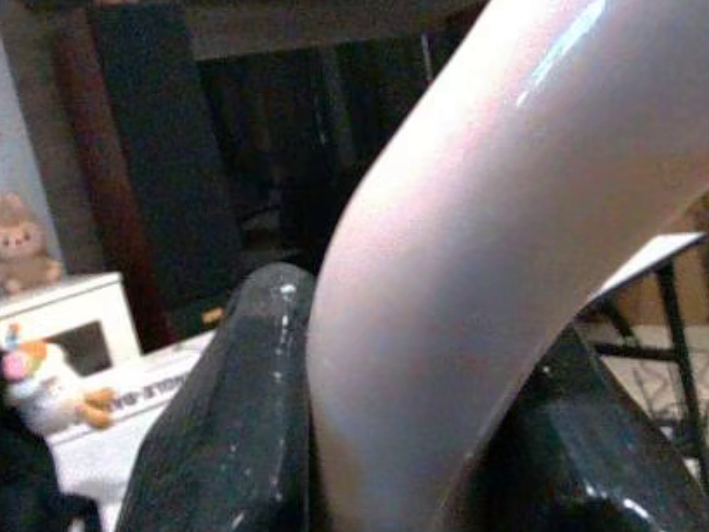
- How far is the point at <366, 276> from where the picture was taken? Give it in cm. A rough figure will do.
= 6
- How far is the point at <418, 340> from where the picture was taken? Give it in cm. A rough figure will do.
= 6
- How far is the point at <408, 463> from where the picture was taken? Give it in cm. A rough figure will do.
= 6
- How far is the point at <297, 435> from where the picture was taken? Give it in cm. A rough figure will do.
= 6
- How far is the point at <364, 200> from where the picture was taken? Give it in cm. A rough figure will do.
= 7
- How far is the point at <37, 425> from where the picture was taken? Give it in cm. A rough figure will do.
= 65
